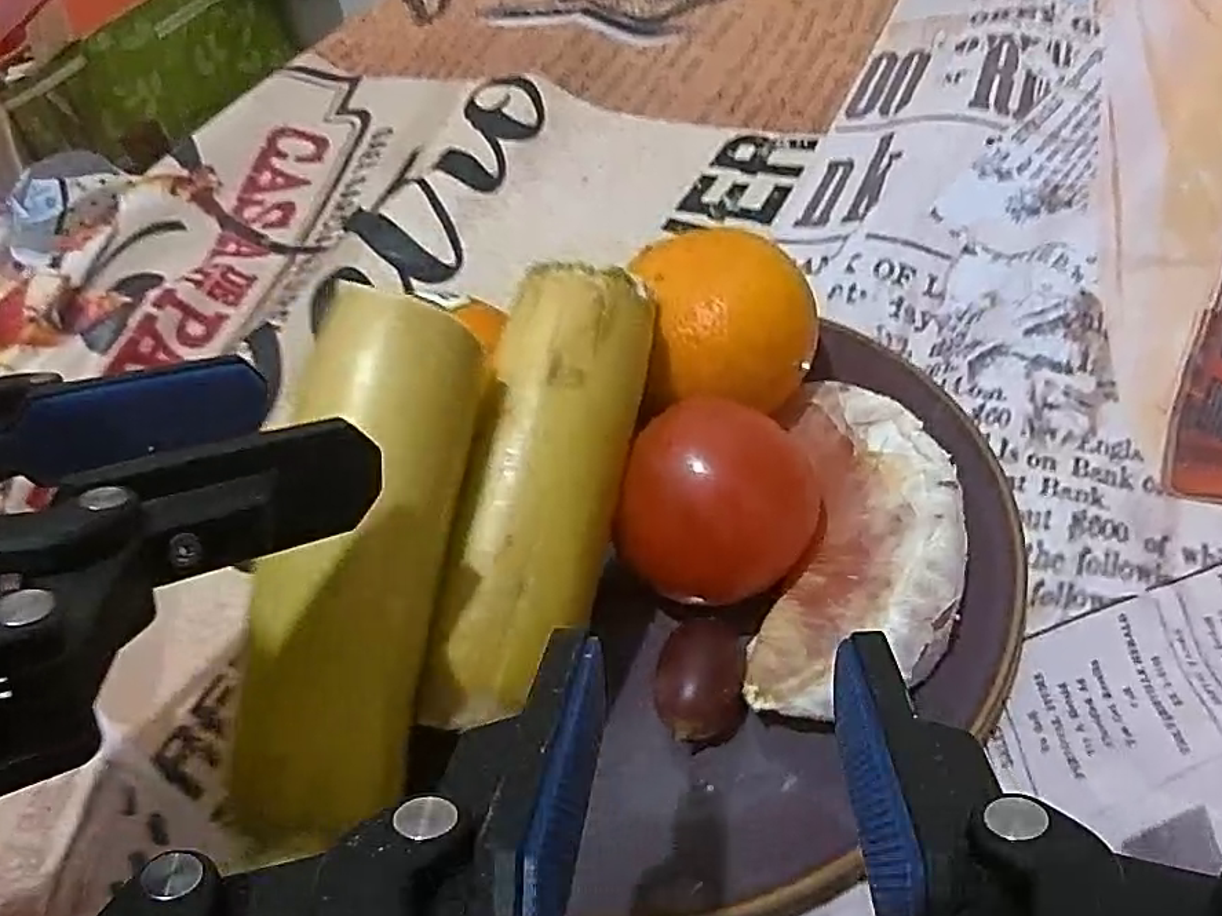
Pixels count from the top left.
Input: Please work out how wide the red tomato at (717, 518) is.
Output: 0.044 m
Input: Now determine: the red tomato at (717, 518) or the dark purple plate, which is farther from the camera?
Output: the red tomato
